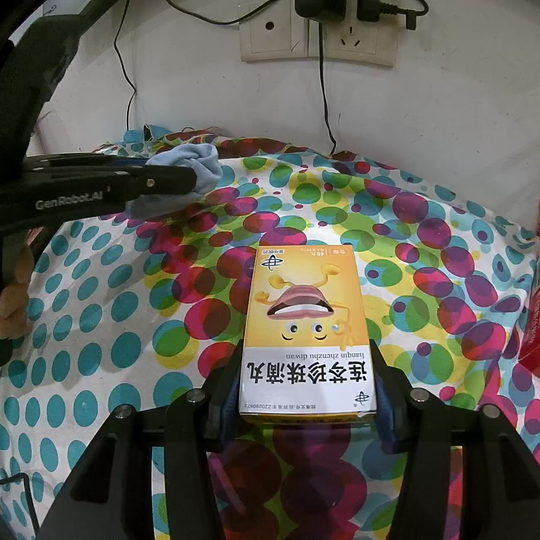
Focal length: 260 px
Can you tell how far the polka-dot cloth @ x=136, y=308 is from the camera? Looking through the camera, the polka-dot cloth @ x=136, y=308 is about 14.6 cm away.
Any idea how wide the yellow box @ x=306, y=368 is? A grasp on the yellow box @ x=306, y=368 requires a jaw opening of about 4.9 cm.
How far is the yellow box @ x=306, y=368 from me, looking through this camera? From the viewpoint of this photo, the yellow box @ x=306, y=368 is 9.1 cm away.
